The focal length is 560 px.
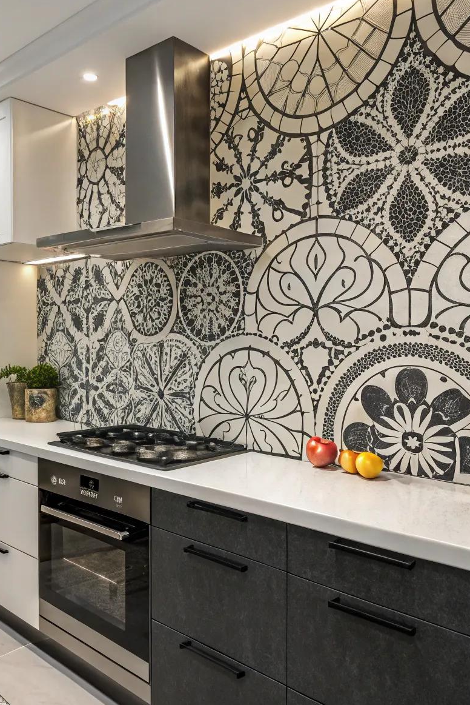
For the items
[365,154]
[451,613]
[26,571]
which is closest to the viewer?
[451,613]

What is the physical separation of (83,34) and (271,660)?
7.85ft

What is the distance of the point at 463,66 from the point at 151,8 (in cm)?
111

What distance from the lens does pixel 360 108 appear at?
205 cm

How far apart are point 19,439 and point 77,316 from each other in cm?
89

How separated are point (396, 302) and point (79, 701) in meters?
1.91

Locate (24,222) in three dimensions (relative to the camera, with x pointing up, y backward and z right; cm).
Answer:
(66, -288, -108)

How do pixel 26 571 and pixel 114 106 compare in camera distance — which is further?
pixel 114 106

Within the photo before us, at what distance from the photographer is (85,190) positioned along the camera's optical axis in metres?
3.13

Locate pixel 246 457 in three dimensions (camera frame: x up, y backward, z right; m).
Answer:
(-0.41, -2.20, 0.05)

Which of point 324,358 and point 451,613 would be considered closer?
point 451,613

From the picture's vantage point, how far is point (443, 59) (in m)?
1.85

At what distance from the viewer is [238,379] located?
2.38 m

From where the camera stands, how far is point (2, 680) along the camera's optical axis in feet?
7.25

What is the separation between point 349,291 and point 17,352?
220 cm

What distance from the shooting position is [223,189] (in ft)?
8.06

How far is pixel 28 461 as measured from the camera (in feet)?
7.98

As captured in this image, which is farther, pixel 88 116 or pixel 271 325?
pixel 88 116

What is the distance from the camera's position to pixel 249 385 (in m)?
2.34

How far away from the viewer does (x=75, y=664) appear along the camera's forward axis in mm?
2327

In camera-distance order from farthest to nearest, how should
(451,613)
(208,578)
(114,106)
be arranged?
(114,106), (208,578), (451,613)

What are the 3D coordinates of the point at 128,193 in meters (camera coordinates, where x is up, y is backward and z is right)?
(0.68, -2.47, -0.46)

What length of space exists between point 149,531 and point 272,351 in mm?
853
